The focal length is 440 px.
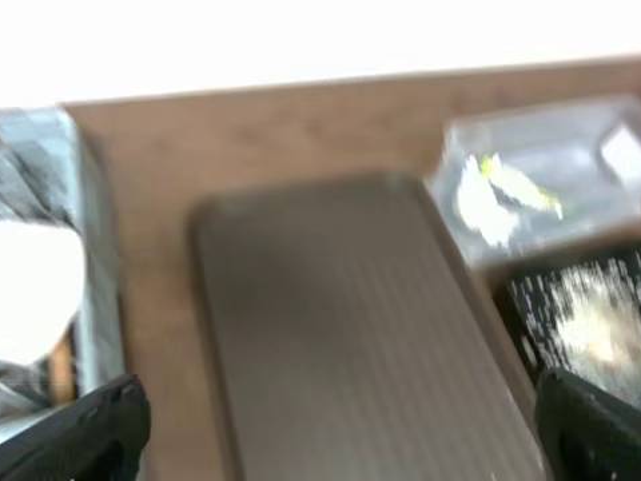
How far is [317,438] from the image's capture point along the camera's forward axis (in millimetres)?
393

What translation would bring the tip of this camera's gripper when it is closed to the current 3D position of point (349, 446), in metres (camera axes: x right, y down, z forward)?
(0.024, 0.154, 0.297)

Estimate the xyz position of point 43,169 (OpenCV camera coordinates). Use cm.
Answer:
(-29.7, -7.7, 47.3)

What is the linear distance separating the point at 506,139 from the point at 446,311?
0.239 meters

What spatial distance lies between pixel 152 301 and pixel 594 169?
0.628m

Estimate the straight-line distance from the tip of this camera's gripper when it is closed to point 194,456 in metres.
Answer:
0.338

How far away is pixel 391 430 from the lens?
0.404 meters

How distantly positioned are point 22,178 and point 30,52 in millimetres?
169

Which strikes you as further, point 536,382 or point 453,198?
point 453,198

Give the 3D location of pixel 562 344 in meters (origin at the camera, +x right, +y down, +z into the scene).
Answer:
(0.271, 0.116, 0.473)

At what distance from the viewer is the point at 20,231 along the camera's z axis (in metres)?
0.352

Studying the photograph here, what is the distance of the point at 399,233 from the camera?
52.4cm

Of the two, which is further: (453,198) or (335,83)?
(335,83)

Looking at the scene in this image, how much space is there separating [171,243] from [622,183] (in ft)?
2.013

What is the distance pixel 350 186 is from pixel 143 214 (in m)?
0.248

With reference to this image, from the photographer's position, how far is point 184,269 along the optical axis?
46.9 cm

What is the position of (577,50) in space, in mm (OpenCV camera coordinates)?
(466, -345, 764)

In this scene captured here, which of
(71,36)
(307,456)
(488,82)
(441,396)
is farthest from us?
(488,82)

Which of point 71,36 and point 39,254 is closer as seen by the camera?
point 39,254

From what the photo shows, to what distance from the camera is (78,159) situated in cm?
41.6

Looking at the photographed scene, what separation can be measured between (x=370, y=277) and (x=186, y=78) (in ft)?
1.230

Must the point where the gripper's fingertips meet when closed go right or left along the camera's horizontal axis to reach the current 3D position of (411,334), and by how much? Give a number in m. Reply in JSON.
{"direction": "right", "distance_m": 0.095}

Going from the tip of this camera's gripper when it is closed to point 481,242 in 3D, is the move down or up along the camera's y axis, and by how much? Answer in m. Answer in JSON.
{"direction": "up", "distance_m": 0.031}

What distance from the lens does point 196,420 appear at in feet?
1.283

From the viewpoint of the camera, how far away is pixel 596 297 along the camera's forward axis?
51.2 centimetres

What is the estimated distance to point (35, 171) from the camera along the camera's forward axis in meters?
0.469

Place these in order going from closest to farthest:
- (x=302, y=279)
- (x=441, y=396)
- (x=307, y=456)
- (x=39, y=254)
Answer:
(x=39, y=254)
(x=307, y=456)
(x=441, y=396)
(x=302, y=279)
